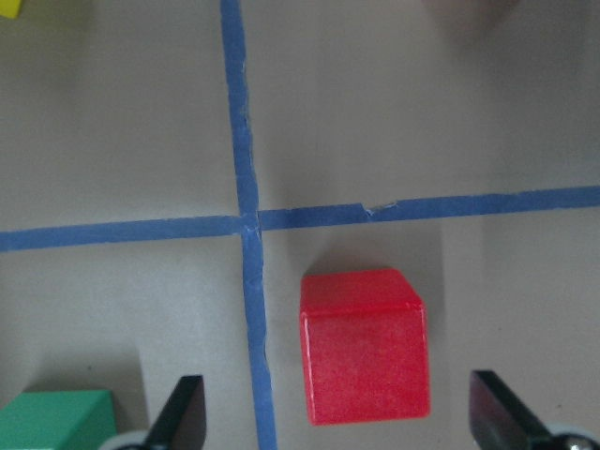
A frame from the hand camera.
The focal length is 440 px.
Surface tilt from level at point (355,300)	88°
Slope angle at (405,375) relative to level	2°
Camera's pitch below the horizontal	80°
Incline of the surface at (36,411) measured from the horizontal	89°
